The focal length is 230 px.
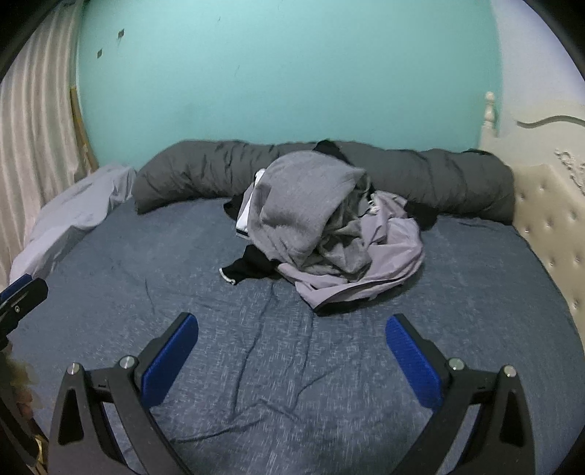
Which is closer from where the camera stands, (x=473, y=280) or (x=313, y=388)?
(x=313, y=388)

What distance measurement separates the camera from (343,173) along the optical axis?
0.512 metres

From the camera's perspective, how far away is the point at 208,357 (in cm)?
38.8

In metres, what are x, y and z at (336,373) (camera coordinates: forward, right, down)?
(0.361, 0.081, 0.220)

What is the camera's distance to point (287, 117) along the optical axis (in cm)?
95.5

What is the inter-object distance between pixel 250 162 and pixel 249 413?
2.750 ft

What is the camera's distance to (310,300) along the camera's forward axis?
0.452m

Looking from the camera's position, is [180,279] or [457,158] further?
[457,158]

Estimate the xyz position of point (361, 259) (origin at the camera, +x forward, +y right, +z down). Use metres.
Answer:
(0.486, 0.157, 0.019)

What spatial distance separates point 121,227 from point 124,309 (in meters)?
0.519

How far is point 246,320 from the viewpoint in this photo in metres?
0.458

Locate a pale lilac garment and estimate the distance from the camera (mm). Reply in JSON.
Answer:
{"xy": [390, 259], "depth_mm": 484}

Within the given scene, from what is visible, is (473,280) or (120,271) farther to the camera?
(120,271)

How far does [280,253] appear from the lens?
521mm

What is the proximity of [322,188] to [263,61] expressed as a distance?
854 mm

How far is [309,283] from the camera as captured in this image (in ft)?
1.591

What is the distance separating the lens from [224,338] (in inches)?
16.69

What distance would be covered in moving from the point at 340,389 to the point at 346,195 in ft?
1.288
